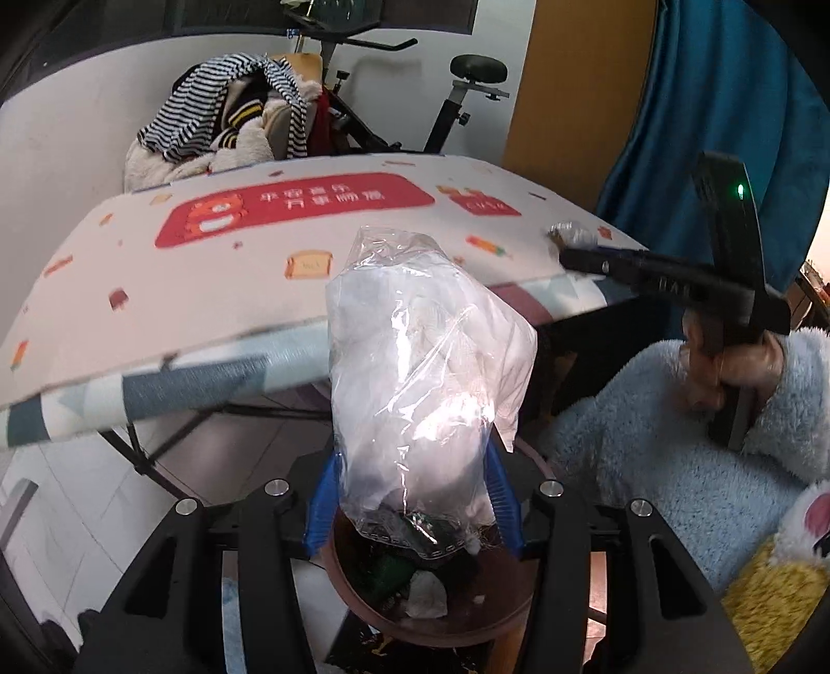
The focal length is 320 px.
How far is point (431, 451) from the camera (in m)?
0.108
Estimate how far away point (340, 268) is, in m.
0.267
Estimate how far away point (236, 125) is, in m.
0.608
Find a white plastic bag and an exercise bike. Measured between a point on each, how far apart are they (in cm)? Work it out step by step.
White plastic bag: at (433, 359), depth ~ 12.0 cm
Exercise bike: at (480, 73), depth ~ 75.2 cm
Offset in the image plane ~ 92.7 cm
Depth offset = 75.2 - 12.0 = 63.2 cm
Distance = sqrt(offset in the image plane**2 + depth offset**2) = sqrt(92.7**2 + 63.2**2) = 112.2 cm
